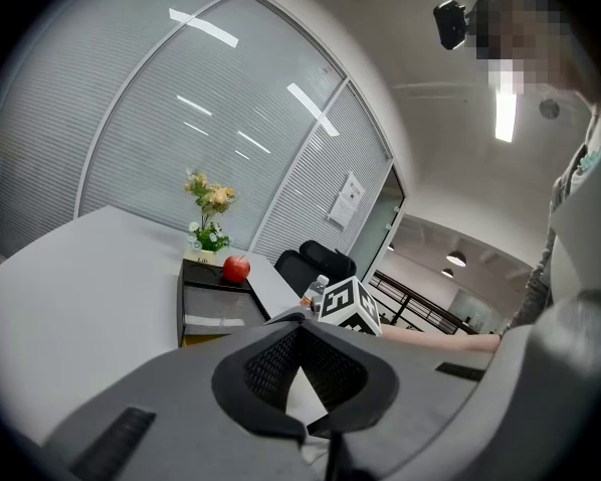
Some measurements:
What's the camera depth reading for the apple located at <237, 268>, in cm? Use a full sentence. Looking through the camera, the apple located at <237, 268> is about 40.9 centimetres away.
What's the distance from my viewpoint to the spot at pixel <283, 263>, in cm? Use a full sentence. The camera sees the spot at pixel <283, 263> at a depth of 102.0 centimetres.
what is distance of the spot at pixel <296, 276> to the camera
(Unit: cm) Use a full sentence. The camera sees the spot at pixel <296, 276> at a depth of 97.1 centimetres.
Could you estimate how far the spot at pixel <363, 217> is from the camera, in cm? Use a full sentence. Relative to the camera, the spot at pixel <363, 217> sits at a depth of 169.5 centimetres.
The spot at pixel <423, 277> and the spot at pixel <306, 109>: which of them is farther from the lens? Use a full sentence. Of the spot at pixel <423, 277> and the spot at pixel <306, 109>, the more distant from the viewpoint is the spot at pixel <423, 277>.
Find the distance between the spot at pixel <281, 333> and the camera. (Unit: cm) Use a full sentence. Seen from the camera, the spot at pixel <281, 333> lies at a depth of 8.7 centimetres.
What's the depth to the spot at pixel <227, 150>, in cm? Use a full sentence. Along the camera's viewing axis, the spot at pixel <227, 150> is 75.2 centimetres out.
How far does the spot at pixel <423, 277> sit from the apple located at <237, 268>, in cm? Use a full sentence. The apple located at <237, 268> and the spot at pixel <423, 277> sit about 567.1 centimetres from each other.
